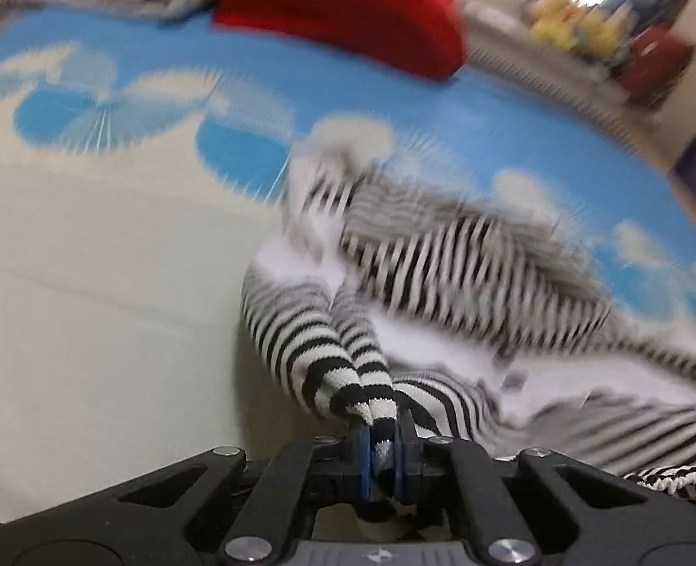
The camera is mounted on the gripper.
- Which is the more faraway one, the surface at [9, 293] or the surface at [58, 477]?
- the surface at [9, 293]
- how far away is the surface at [511, 196] from the camera in this shot
Use inches. A rough figure will do.
- ~27 in
- Please compute the straight-line distance between the surface at [511, 196] and the surface at [693, 111]. Use inches. A rough figure will do.
- ~49 in
- Tell me how much more distant the surface at [106, 241] is than the surface at [100, 449]. Use inches. A rough figure will do.
- ~5 in
- What's the 3D distance the surface at [58, 477] to the surface at [106, 241] (inches)? A rough figure will do.
- ~9 in
- Estimate depth: the surface at [693, 111]. Use inches. A rough figure will do.
- ~48 in
- Need depth of the surface at [210, 232] from the camera. Use inches. A rough figure will do.
- ~17 in
